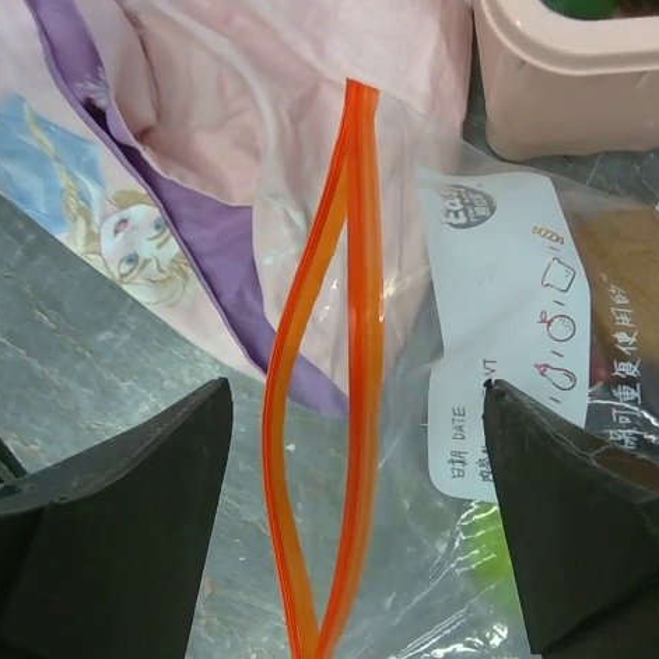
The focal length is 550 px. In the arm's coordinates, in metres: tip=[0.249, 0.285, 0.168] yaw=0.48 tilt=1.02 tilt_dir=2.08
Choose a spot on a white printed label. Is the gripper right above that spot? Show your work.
White printed label: pixel (507, 270)
Spot straight below the gripper: (358, 387)
Gap right in the image ~ 0.049 m
Gap up in the image ~ 0.038 m
Image right, in the arm's axes = (cos(yaw), sin(yaw)) = (cos(0.48), sin(0.48)) = (0.887, 0.462)
Image up, in the arm's axes = (-sin(yaw), cos(yaw)) = (-0.462, 0.887)
Move = gap right * image right + gap up * image up = 0.049 * (0.887, 0.462) + 0.038 * (-0.462, 0.887) = (0.026, 0.056) m
Target = tip + move = (0.249, 0.285) + (0.026, 0.056) = (0.275, 0.341) m
Distance to move = sqrt(0.026**2 + 0.056**2) = 0.062 m
Lined up (within 0.02 m)? 0.062 >= 0.02, so no
